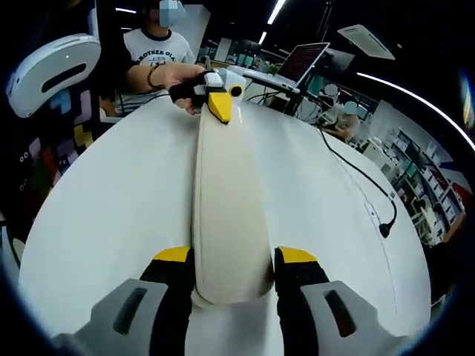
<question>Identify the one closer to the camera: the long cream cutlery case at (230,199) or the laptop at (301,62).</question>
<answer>The long cream cutlery case.</answer>
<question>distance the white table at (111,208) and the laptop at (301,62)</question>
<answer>Approximately 73.1 centimeters.</answer>
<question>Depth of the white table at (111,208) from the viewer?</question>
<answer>Approximately 12.4 centimeters.</answer>
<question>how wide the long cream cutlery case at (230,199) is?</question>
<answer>Approximately 5.5 centimeters.</answer>
